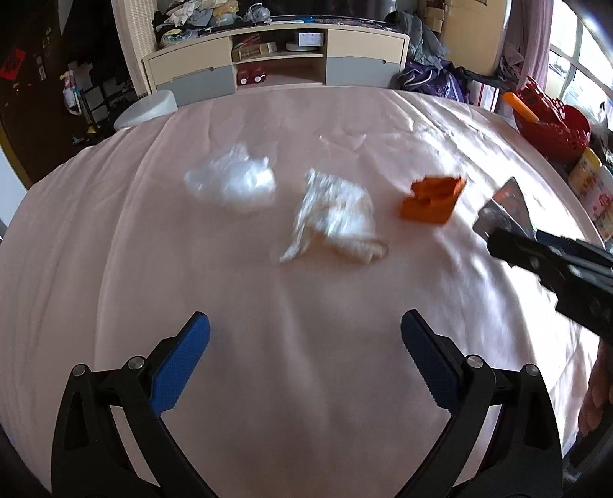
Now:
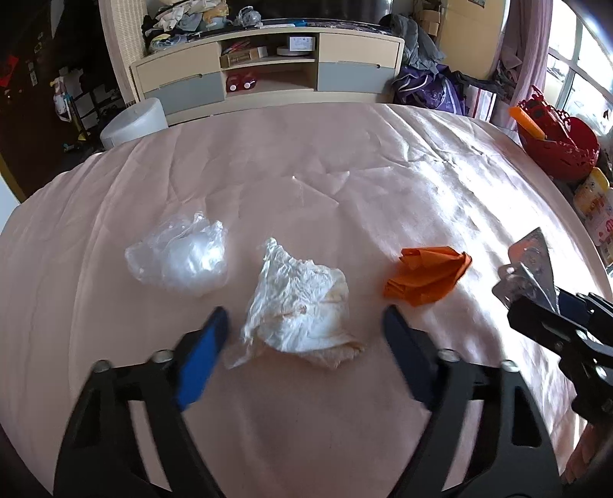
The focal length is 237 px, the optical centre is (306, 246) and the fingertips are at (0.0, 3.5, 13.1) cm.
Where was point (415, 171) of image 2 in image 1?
[419, 138]
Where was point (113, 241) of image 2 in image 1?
[157, 185]
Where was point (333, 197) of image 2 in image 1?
[354, 151]
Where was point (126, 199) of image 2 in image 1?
[168, 154]
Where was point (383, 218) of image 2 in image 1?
[396, 166]
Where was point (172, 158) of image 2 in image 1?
[209, 124]
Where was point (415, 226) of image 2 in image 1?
[421, 173]
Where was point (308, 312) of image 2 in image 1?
[347, 208]
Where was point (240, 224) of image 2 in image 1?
[279, 167]
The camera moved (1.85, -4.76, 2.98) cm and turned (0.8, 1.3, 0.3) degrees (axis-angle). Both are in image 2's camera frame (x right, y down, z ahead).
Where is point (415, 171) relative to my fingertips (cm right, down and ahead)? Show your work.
Match in image 1: (419, 138)
Lens distortion: too large to triangulate
Depth by eye ≈ 19.6 cm
Right of the camera ≈ 10.1 cm
Down from the camera ≈ -7.0 cm
Offset = (right, down, depth) - fingertips = (10.1, -7.0, 19.6) - (0.0, 3.5, 13.1) = (10.1, -10.5, 6.5) cm
Between the fingers? no
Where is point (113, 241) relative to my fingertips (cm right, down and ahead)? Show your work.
Match in image 1: (157, 185)
Lens distortion: too large to triangulate
Depth by eye ≈ 14.3 cm
Right of the camera ≈ -15.6 cm
Down from the camera ≈ -0.4 cm
Offset = (right, down, depth) - fingertips = (-15.6, -0.4, 14.3) - (0.0, 3.5, 13.1) = (-15.6, -3.9, 1.2) cm
Between the fingers? no
